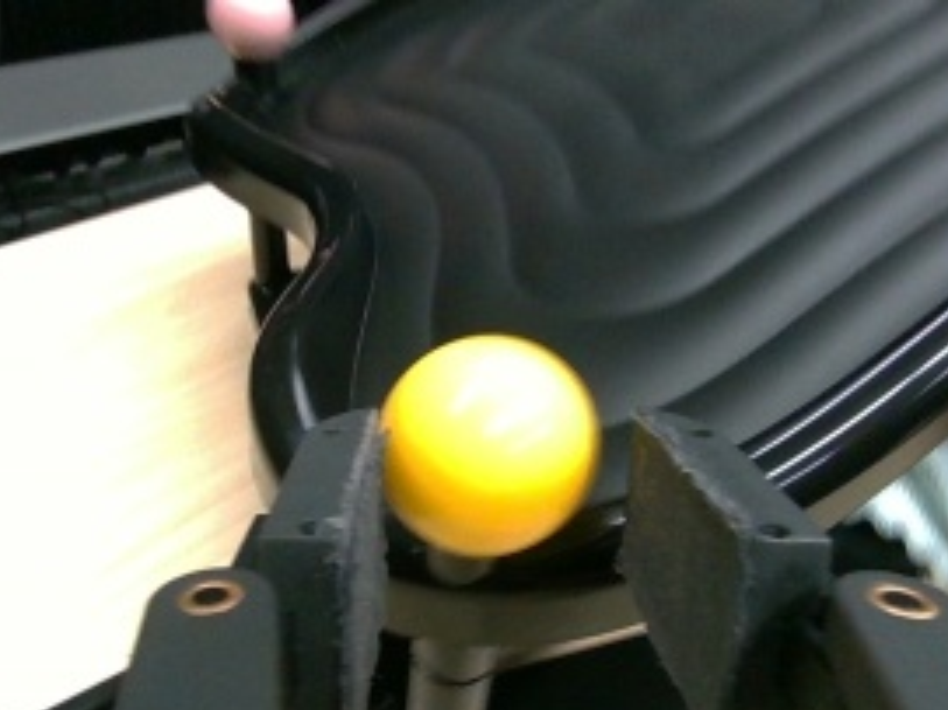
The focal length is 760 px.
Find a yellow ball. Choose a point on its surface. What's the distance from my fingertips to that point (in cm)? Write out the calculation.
Where the fingertips would meet: pixel (505, 470), depth: about 11.4 cm
Yellow ball: pixel (487, 410), depth: about 9.8 cm
Forward = object depth - fingertip depth = 9.8 - 11.4 = -1.6 cm
Right of the fingertips: about -0.4 cm
Down from the fingertips: about -0.9 cm
Total distance = sqrt(forward^2 + right^2 + down^2) = sqrt((-1.6)^2 + (-0.4)^2 + (-0.9)^2) = 1.9 cm
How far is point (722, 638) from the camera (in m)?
0.077
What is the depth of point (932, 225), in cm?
15.5
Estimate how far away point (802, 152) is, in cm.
17.4
